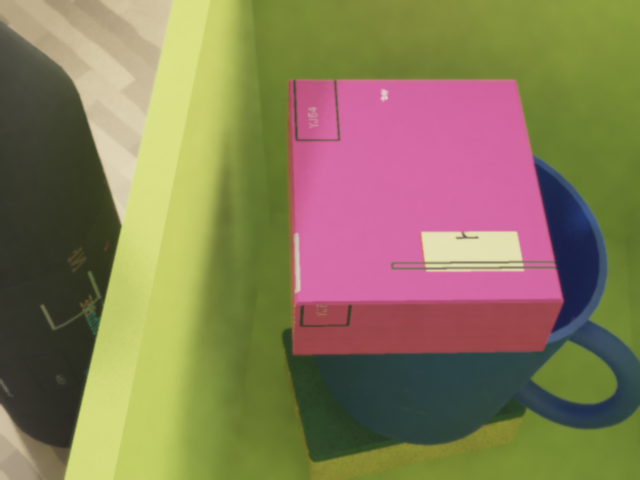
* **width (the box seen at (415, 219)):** 78 mm
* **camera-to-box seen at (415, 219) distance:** 316 mm
